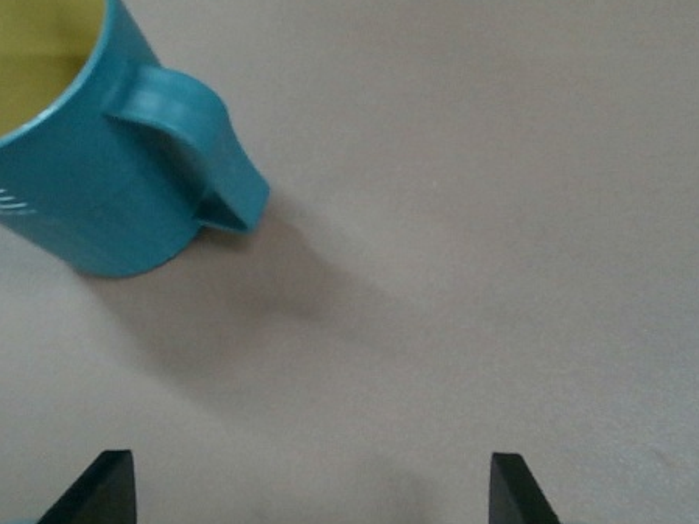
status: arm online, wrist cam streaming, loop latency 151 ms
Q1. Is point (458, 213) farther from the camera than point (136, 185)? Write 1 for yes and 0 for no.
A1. 1

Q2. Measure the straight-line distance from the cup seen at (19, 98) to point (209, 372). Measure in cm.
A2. 12.3 cm

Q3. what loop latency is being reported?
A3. 151 ms

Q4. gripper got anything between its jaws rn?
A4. No, nothing

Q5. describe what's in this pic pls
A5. A teal mug with a yellow inside sits at the upper left of a plain greyish surface, with two dark gripper tips at the bottom edge.

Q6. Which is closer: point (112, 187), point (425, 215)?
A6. Point (112, 187)

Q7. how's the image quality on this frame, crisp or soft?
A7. Somewhat soft and grainy

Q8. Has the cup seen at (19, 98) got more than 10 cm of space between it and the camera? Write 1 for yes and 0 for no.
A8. 1

